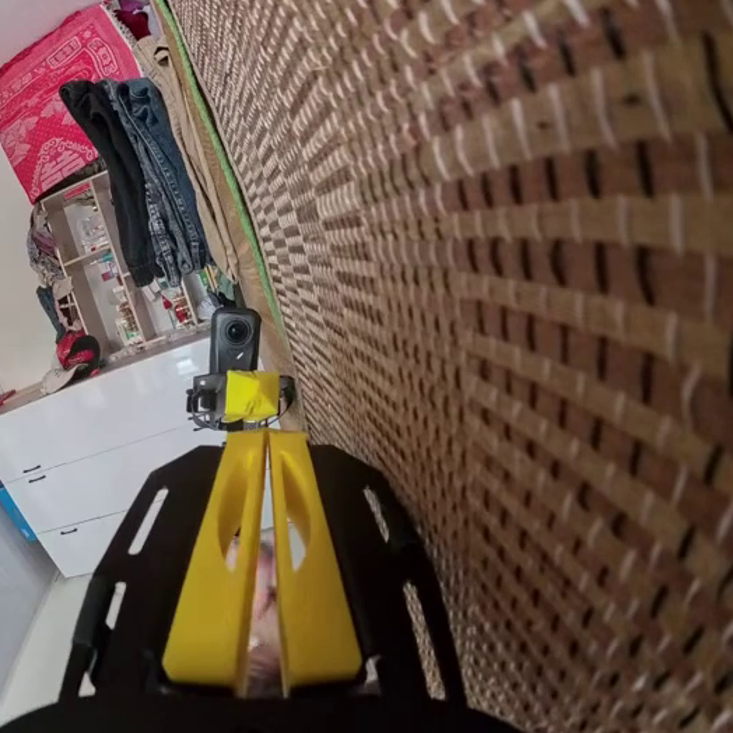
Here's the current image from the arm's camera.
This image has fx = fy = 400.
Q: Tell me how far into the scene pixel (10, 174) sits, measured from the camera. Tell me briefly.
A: From the viewpoint of this photo, pixel (10, 174) is 2.07m away.
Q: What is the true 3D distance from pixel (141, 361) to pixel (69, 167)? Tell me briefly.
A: Measured in 3D, the distance from pixel (141, 361) to pixel (69, 167) is 1.32m.
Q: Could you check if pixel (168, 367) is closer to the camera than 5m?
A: Yes.
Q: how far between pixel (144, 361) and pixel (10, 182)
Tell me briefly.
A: The straight-line distance between pixel (144, 361) and pixel (10, 182) is 1.96m.
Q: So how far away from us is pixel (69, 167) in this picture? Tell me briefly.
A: Seen from the camera, pixel (69, 167) lies at a depth of 1.82m.
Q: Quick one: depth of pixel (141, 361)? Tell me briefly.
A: From where the picture was taken, pixel (141, 361) is about 2.11m away.
